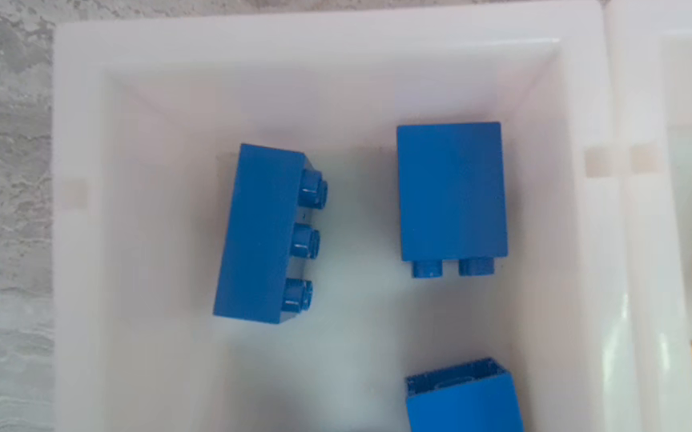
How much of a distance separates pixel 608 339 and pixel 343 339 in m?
0.099

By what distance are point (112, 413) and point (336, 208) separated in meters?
0.096

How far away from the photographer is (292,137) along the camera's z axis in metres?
0.175

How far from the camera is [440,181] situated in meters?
0.158

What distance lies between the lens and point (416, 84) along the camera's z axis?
0.443 ft

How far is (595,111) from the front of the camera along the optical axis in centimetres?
11.2

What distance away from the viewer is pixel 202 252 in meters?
0.176

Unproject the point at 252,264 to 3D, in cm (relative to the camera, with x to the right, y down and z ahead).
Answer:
(-2.6, 1.3, 16.0)

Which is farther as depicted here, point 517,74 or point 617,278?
point 517,74

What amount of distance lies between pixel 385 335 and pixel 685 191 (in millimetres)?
119

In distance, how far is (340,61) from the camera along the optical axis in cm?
12.0

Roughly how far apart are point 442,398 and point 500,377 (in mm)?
18

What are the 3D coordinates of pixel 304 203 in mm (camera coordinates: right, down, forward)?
(-12, -3, 170)

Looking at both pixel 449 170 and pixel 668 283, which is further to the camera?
pixel 449 170

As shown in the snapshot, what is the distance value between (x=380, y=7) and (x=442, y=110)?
67 mm

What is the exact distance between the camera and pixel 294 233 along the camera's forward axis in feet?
0.529

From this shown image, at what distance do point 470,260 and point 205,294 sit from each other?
84 millimetres

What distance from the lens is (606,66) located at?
0.112 meters

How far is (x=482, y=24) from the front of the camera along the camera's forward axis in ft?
0.382

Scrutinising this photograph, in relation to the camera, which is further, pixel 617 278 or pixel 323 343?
pixel 323 343

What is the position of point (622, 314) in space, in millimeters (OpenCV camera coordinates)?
(58, 20, 107)

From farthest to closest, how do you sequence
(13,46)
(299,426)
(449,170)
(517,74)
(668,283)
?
(13,46), (299,426), (449,170), (517,74), (668,283)

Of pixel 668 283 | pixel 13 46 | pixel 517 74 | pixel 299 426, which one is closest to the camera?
pixel 668 283
